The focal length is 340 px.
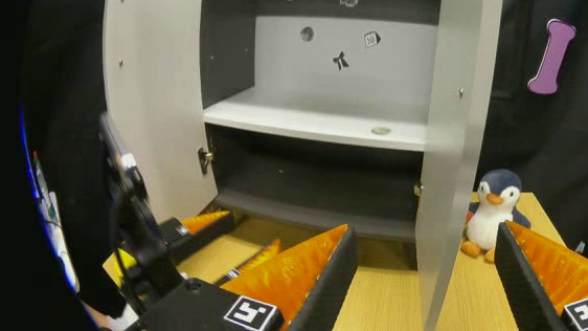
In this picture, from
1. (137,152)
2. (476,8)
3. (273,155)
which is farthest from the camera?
(273,155)

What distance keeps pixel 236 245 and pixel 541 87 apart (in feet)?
3.58

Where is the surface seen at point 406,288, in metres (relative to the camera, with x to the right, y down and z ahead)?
(0.200, 0.278, 0.611)

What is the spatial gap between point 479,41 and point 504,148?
3.411ft

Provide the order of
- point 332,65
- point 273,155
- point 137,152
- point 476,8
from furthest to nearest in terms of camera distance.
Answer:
point 273,155 > point 332,65 > point 137,152 > point 476,8

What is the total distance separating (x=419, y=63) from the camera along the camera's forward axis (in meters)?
0.65

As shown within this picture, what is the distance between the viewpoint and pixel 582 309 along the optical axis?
58 millimetres

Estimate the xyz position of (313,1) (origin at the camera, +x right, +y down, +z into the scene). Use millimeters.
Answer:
(21, -400, 678)

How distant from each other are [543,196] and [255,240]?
106.9cm

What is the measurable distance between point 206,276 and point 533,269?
727 millimetres

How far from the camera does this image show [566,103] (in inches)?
35.37

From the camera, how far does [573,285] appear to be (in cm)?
7.4

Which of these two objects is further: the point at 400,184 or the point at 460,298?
the point at 400,184

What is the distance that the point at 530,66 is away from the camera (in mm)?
885

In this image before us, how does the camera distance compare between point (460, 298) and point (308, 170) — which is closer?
point (460, 298)

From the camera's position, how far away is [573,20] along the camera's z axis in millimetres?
767

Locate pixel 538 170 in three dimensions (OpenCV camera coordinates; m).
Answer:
(0.882, 0.040, 1.033)

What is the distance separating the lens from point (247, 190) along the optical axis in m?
0.85

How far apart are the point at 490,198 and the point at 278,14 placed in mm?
665

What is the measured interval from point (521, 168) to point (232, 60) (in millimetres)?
1051

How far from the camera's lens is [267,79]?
0.82 m

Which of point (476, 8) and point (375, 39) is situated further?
point (375, 39)

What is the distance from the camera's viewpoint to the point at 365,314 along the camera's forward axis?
1.849 feet
